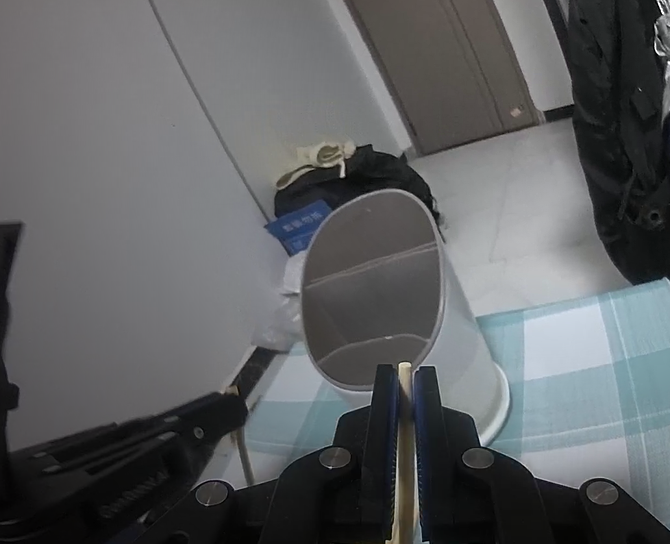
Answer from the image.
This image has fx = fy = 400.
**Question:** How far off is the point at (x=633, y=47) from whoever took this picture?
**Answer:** approx. 276 mm

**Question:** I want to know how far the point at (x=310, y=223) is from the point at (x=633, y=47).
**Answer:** approx. 1218 mm

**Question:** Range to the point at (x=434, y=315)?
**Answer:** approx. 256 mm

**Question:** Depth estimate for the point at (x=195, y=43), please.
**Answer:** approx. 1316 mm

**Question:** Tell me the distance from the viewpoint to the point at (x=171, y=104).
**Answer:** approx. 1220 mm

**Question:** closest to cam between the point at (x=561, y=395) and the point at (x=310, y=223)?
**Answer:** the point at (x=561, y=395)

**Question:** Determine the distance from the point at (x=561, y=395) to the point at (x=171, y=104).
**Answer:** approx. 1391 mm

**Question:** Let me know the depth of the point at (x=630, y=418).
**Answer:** approx. 204 mm

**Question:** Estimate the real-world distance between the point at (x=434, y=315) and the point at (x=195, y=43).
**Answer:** approx. 1534 mm

